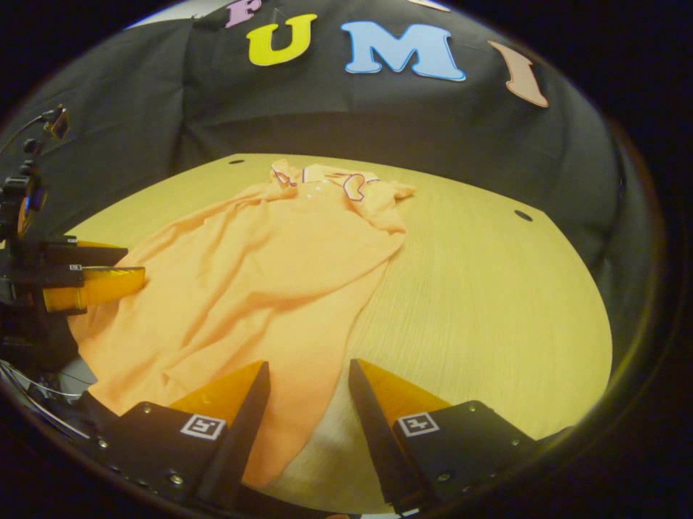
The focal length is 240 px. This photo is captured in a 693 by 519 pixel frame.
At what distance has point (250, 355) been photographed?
0.487 ft

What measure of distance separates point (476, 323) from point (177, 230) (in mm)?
393

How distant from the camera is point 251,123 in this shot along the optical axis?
67.7 cm

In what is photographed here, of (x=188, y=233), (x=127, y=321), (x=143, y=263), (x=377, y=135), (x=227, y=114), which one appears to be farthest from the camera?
(x=227, y=114)

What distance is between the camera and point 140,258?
0.210 m

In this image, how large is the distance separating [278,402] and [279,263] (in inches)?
6.17

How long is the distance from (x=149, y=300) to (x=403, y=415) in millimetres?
240

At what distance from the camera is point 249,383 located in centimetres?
9.8

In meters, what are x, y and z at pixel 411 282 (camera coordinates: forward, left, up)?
(0.231, -0.067, -0.027)

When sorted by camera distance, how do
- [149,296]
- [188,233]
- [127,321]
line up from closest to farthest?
[127,321], [149,296], [188,233]

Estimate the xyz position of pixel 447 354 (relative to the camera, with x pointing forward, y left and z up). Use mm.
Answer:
(164, -87, -86)

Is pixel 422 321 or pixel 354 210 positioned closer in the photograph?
pixel 422 321

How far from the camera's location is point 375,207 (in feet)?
1.147

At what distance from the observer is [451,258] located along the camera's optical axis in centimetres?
27.3

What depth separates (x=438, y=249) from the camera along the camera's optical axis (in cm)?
28.6

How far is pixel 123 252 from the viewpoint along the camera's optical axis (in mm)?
209

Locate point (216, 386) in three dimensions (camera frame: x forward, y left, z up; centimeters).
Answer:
(8.8, 6.4, -7.5)

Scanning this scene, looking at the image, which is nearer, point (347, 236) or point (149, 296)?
point (149, 296)

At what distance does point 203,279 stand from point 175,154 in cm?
101.2

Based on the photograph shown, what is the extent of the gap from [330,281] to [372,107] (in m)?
0.630

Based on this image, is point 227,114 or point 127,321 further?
point 227,114

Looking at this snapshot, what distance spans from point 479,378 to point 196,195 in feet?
1.830

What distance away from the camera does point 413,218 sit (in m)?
0.353
